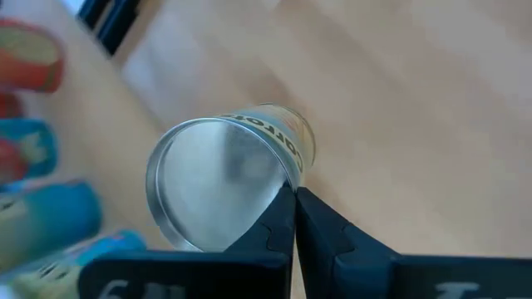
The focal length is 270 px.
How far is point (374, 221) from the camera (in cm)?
31.6
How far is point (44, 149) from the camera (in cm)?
28.2
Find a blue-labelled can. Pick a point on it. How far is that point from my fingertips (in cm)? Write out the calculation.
Where the fingertips would meet: pixel (293, 199), depth ≈ 11.0 cm
Blue-labelled can: pixel (25, 133), depth ≈ 27.0 cm
Forward = object depth − fingertip depth = 27.0 − 11.0 = 16.0 cm
Right of the fingertips ≈ -25.6 cm
Down from the fingertips ≈ -3.8 cm
Total distance = √(forward² + right² + down²) = √(16.0² + (-25.6)² + (-3.8)²) = 30.4 cm
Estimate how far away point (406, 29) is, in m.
0.29
